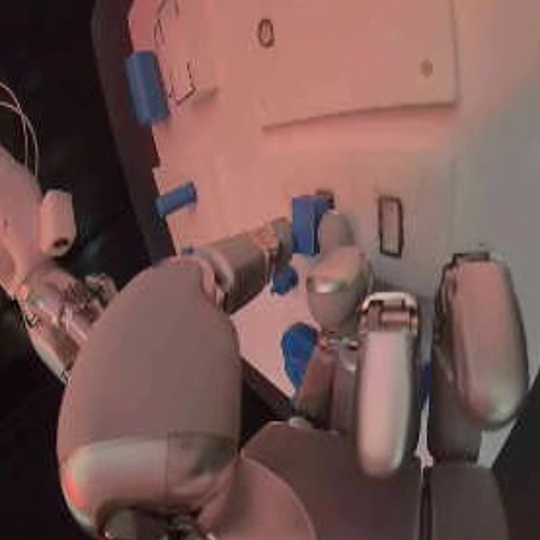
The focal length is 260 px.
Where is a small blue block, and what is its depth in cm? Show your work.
Position in the image: (145, 82)
Edges: (139, 54), (154, 122)
Size in pixels = √((154 − 139)² + (122 − 54)²) = 70 px
Physical size ≈ 5.7 cm
Depth = focal length × physical size / size in pixels = 260 × 5.7 / 70 = 21.2 cm
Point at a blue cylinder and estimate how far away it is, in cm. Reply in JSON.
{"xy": [180, 195], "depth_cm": 21.9}
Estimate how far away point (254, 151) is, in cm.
16.0
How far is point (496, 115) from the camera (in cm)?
6.3
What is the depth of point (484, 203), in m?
0.08
